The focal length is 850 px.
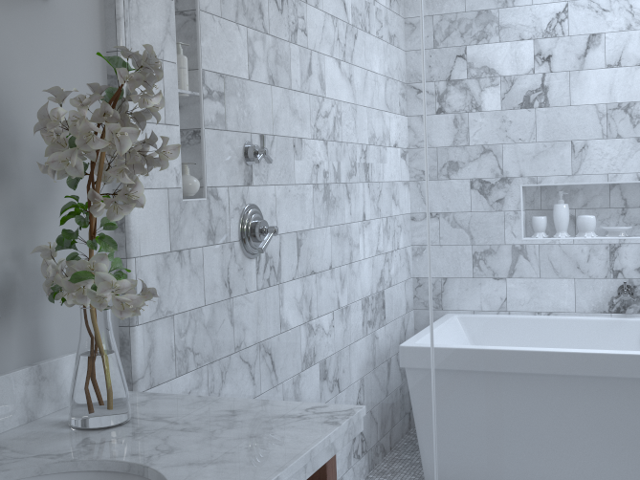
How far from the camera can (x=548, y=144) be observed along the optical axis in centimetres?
589

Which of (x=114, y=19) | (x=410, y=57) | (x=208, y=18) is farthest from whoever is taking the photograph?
(x=410, y=57)

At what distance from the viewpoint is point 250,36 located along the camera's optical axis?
5.58 meters

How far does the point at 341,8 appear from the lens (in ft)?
20.0

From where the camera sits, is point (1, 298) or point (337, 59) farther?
point (337, 59)

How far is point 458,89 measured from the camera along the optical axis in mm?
6308

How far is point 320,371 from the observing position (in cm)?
499

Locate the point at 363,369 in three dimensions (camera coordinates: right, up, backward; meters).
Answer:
(0.27, -0.80, -5.28)

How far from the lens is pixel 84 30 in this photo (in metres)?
1.92

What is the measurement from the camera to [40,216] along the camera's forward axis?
1784mm

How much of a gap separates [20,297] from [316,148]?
3.93m

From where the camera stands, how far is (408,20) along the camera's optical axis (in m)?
6.65

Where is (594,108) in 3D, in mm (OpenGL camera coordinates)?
(1916, 918, -5849)

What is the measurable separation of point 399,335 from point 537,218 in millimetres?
1239

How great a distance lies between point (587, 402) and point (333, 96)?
2613 mm

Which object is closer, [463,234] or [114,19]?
[114,19]

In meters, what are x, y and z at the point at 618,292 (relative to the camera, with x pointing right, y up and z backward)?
(1.91, -0.33, -5.38)

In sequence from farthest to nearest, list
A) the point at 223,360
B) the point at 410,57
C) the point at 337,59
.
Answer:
the point at 410,57
the point at 337,59
the point at 223,360

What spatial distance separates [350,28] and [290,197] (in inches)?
61.7

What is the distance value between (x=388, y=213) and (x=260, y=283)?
1.34m

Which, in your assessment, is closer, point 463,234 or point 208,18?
point 208,18

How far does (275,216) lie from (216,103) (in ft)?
2.69

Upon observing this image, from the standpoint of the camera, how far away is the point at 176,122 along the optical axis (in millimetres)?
5217
